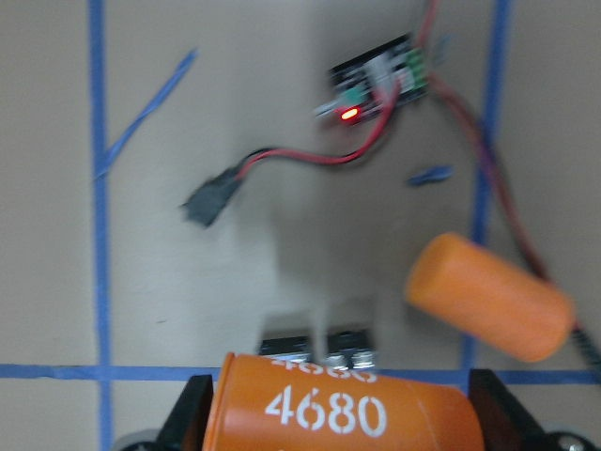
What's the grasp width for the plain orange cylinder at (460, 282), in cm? I'd say 4.6 cm.
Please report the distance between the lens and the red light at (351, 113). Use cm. 26.2 cm or so.
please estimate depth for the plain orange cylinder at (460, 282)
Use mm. Around 239 mm.
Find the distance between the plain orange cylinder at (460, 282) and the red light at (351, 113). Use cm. It's about 11.6 cm.
